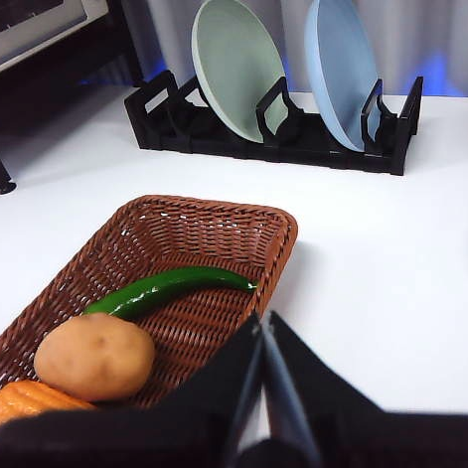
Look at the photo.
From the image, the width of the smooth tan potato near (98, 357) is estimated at eight centimetres.
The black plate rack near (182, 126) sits sixty-nine centimetres from the camera.
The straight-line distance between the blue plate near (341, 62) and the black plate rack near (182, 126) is twenty-six centimetres.
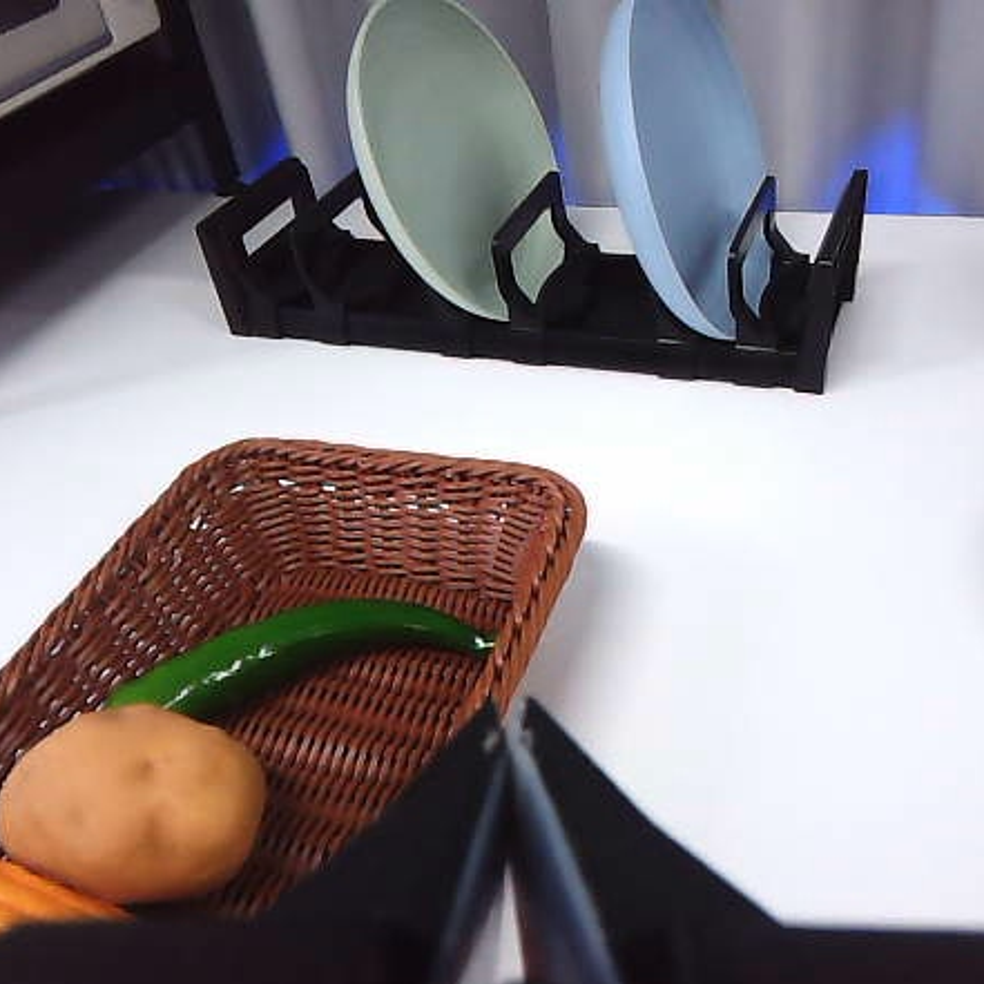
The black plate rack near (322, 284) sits sixty-nine centimetres from the camera.
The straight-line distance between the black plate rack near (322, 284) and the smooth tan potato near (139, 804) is forty-five centimetres.
